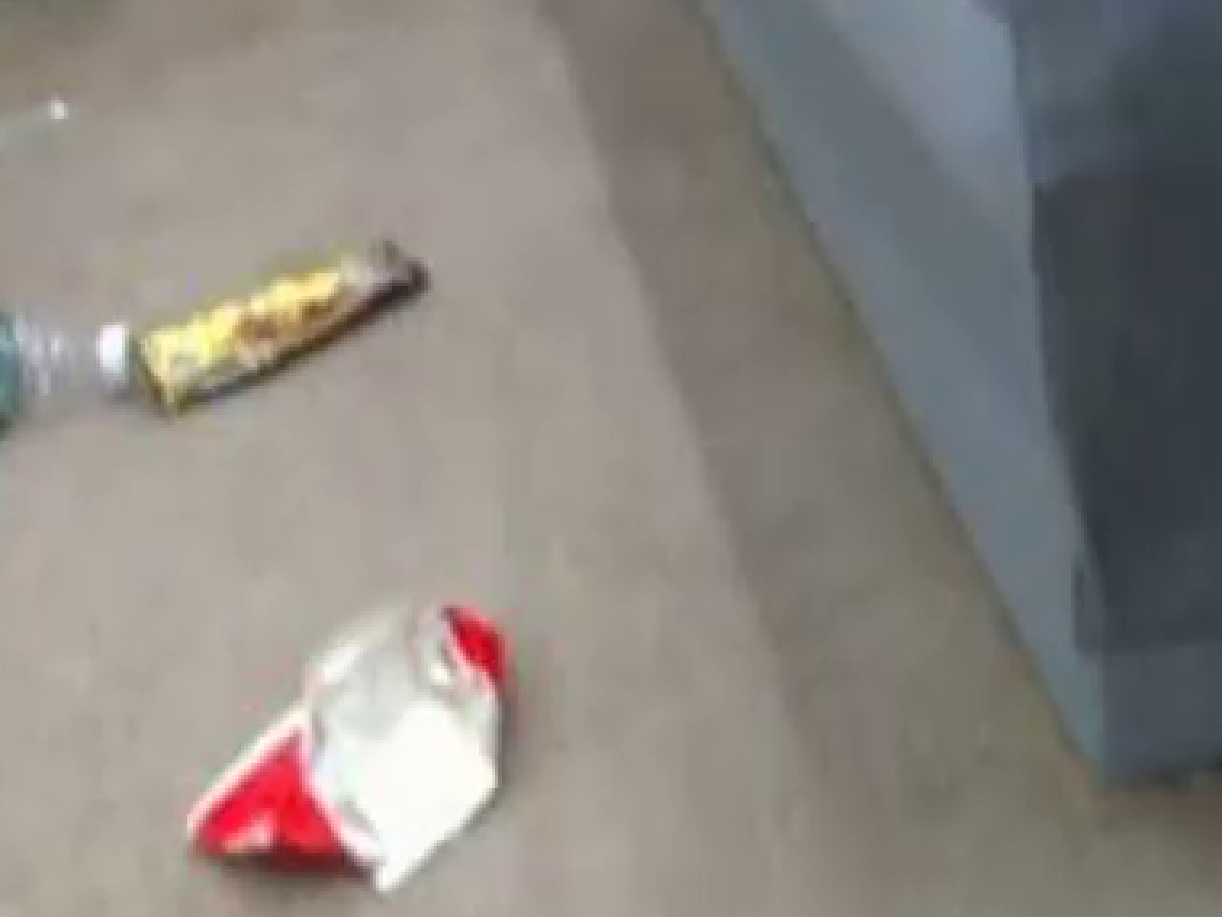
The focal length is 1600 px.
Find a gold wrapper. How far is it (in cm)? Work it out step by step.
Position in the image: (223, 352)
Edges: (139, 381), (423, 267)
Apparent size = sqrt((423 - 139)**2 + (381 - 267)**2) = 306 px
Real size ~ 20.8 cm
Depth = focal length * real size / apparent size = 1600 * 20.8 / 306 = 108.8 cm
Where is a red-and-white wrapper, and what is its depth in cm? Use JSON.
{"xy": [371, 770], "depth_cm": 73.1}
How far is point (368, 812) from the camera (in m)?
0.72
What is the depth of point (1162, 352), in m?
0.52
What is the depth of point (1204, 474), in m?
0.53
